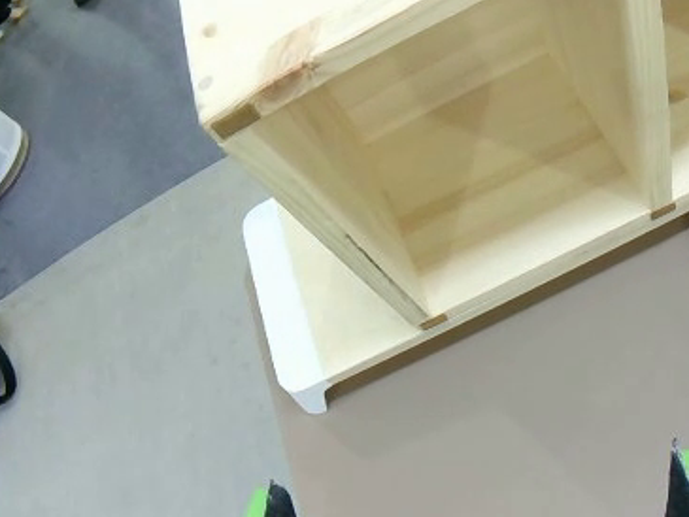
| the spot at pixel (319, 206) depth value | 36 centimeters |
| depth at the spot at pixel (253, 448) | 152 centimeters |
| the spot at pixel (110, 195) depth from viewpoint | 214 centimeters |
